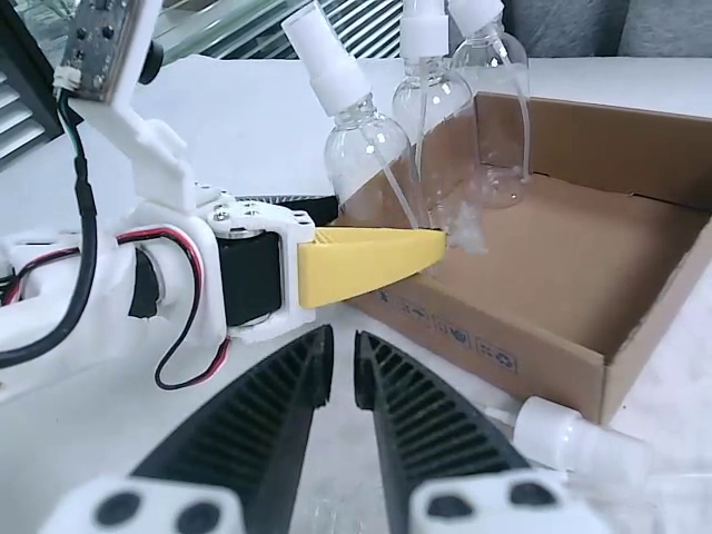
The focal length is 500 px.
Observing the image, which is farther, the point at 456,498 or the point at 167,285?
the point at 167,285

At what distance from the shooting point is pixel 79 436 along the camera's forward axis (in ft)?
0.959

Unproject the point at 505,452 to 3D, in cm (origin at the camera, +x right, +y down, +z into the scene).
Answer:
(2.4, 3.2, 8.8)

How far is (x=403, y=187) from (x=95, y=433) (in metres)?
0.225

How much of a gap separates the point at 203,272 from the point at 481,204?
0.221 metres

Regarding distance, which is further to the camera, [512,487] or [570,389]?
[570,389]

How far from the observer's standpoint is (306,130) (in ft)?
1.660

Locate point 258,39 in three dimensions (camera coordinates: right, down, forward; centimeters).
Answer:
(-19.3, -41.3, 91.1)

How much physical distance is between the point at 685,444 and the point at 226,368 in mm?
236

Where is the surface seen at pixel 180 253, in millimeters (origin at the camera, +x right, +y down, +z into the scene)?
(-64, -5, 174)

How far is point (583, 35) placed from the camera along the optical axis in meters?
0.501

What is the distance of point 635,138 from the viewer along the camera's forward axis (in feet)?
0.945

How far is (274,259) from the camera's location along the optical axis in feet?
0.595

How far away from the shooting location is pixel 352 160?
23.8cm

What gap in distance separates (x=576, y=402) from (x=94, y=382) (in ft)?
0.931

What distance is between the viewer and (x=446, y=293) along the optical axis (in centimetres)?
22.0

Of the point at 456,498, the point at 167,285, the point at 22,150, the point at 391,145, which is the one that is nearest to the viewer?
the point at 456,498

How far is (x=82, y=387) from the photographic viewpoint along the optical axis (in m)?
0.320

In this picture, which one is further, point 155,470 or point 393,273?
point 393,273

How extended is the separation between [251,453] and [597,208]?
28.9cm

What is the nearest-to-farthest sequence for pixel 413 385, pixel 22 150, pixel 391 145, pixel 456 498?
pixel 456 498 < pixel 413 385 < pixel 391 145 < pixel 22 150

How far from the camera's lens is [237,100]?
602mm

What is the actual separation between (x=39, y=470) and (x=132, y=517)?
0.273m
